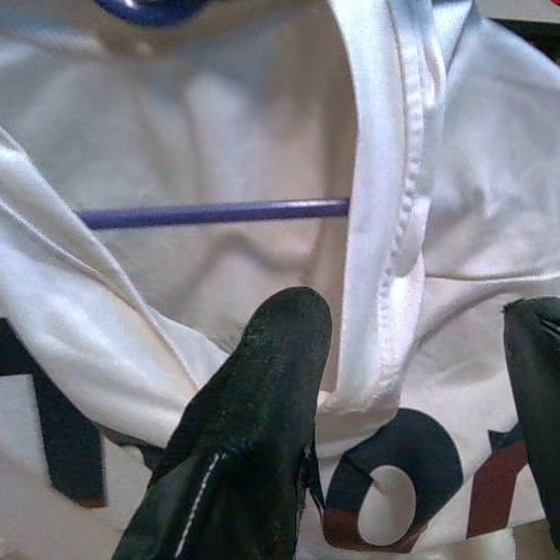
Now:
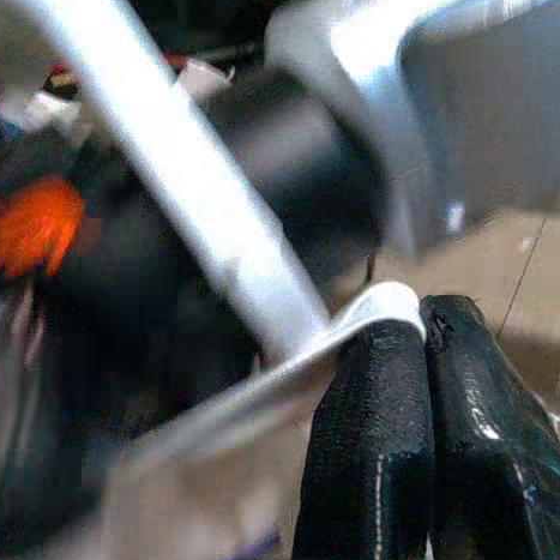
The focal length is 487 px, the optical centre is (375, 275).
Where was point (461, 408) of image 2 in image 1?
on the gripper
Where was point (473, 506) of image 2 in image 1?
on the gripper
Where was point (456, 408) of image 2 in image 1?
on the gripper
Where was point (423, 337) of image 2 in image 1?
on the gripper
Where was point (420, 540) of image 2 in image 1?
on the gripper
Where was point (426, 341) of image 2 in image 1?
on the gripper
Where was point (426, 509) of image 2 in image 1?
on the gripper
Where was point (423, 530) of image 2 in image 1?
on the gripper
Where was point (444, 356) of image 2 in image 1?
on the gripper
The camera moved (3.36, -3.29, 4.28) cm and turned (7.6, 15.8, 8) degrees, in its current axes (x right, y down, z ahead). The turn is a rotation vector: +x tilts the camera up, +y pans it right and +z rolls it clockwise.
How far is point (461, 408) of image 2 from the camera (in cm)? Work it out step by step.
Same point in image 1: it moves with the camera, so can't triangulate
Depth ≈ 6.4 cm
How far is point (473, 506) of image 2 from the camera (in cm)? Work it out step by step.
Same point in image 1: it moves with the camera, so can't triangulate
Depth ≈ 5.9 cm
